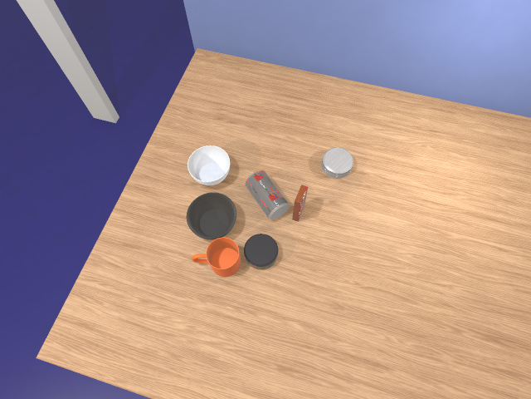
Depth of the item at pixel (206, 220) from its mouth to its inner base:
5 cm
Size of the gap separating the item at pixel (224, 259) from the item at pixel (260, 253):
1 cm
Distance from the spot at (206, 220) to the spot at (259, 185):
17 cm
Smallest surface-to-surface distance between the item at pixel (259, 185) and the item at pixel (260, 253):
4 cm
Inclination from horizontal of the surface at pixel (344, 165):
1°
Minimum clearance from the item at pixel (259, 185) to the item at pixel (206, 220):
6 cm
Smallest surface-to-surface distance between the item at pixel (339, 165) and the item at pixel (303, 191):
12 cm
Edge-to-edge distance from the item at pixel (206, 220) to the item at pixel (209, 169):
3 cm
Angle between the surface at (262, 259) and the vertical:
89°
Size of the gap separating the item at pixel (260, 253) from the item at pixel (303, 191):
8 cm
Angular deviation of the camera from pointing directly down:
26°
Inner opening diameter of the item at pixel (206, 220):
12 cm
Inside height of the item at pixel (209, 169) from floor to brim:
5 cm
